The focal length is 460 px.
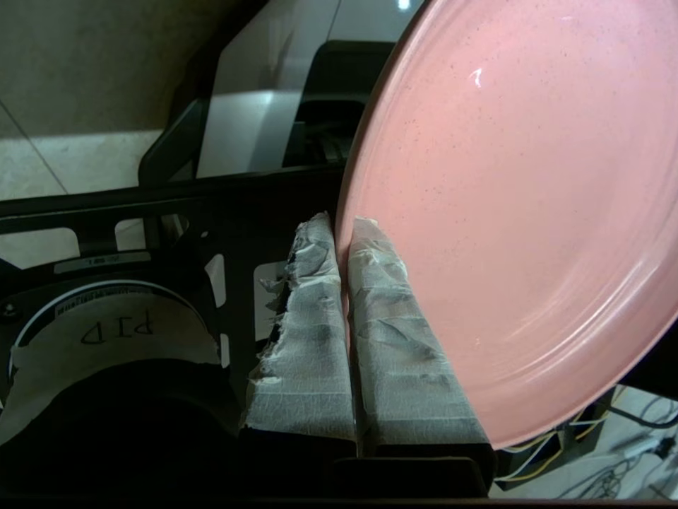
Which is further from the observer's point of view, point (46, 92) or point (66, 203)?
point (46, 92)

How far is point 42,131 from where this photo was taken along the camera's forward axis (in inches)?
21.35

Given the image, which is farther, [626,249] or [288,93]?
[288,93]

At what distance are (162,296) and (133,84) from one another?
0.475 m

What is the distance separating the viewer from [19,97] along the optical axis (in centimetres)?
51.7

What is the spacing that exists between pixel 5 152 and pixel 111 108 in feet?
0.459

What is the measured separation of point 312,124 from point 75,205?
36.8 centimetres

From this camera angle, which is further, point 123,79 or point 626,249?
point 123,79

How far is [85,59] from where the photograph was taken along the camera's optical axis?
0.533m

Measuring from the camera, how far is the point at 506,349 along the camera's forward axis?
0.683 ft

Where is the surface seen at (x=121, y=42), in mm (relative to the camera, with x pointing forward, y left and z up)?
(544, 271, 263)

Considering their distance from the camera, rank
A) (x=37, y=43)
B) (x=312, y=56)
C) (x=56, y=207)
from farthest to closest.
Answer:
(x=37, y=43) → (x=312, y=56) → (x=56, y=207)

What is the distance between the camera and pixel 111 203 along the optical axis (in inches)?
8.01

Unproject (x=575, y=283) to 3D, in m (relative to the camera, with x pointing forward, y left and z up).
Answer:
(0.218, -0.108, -0.013)

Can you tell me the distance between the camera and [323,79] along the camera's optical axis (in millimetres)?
432

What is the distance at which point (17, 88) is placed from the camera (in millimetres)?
512

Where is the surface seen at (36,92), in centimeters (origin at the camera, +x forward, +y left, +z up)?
(52.3, 36.8, 19.7)

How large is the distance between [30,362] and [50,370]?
1.5 centimetres

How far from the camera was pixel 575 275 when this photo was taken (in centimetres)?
21.8

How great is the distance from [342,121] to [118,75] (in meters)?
0.292

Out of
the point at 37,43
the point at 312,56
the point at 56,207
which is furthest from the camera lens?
the point at 37,43

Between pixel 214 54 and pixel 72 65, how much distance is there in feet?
0.813

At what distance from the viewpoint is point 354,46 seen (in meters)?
0.432
